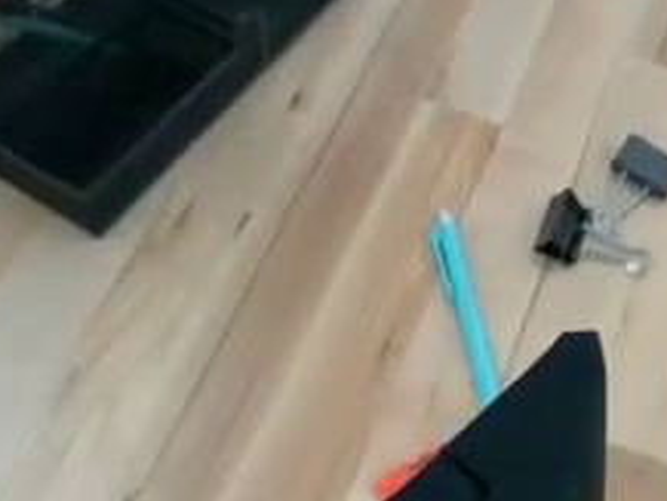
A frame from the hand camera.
point <487, 16> further than 80 cm from cam Answer: No
From this vantage point, how far off is point <56, 370>? Answer: Approximately 44.9 cm
Between point <253, 487> and point <441, 7>, which is at greater depth? Answer: Point <441, 7>
Estimate the camera's range to point <499, 16>. Answer: Approximately 55.3 cm
Depth reading at point <127, 47>? Answer: Approximately 51.7 cm
